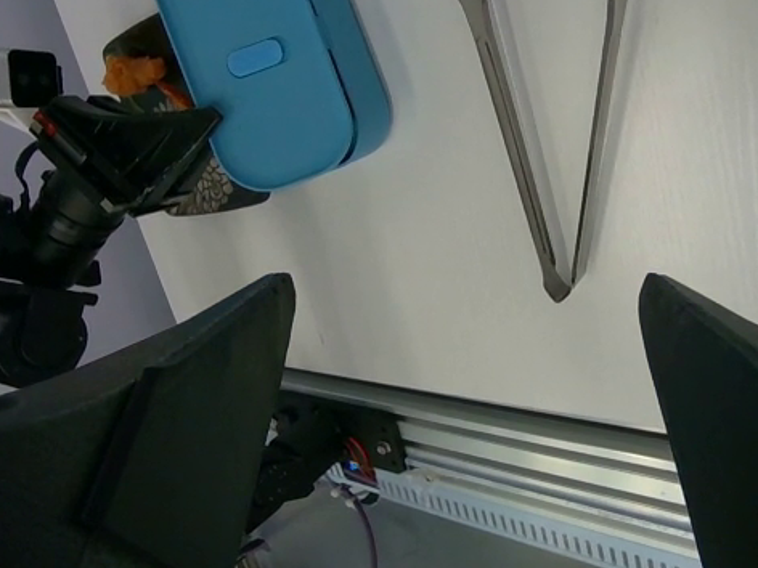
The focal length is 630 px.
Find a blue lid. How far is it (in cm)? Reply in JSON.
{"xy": [238, 16], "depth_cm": 45.3}
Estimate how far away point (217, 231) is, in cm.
68.7
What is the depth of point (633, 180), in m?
0.403
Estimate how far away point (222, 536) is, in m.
0.106
